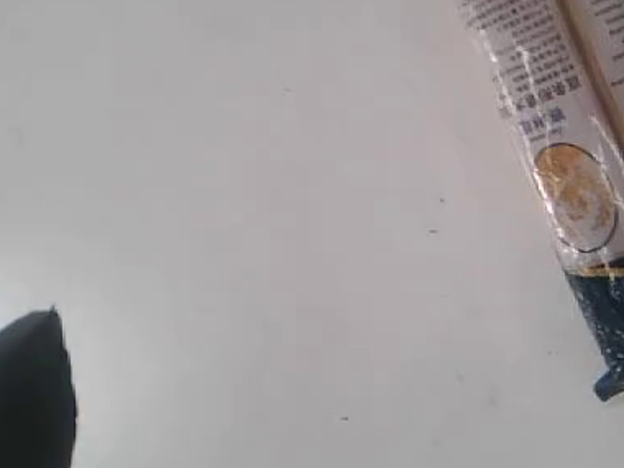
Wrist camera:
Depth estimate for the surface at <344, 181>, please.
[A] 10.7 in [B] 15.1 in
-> [B]
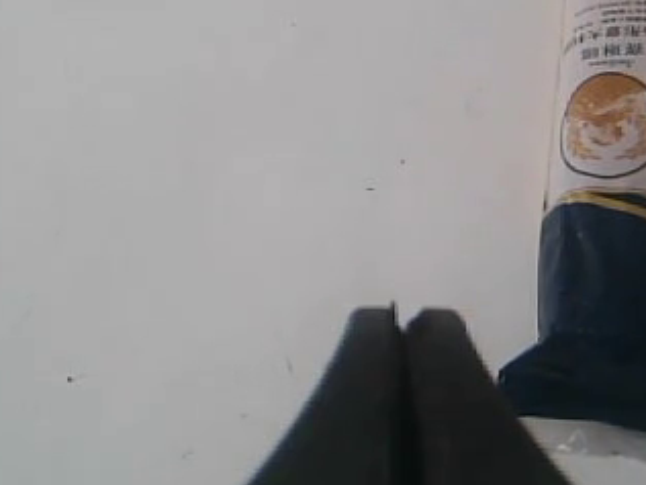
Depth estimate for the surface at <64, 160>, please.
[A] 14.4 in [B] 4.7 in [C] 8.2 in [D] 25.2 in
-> [A]
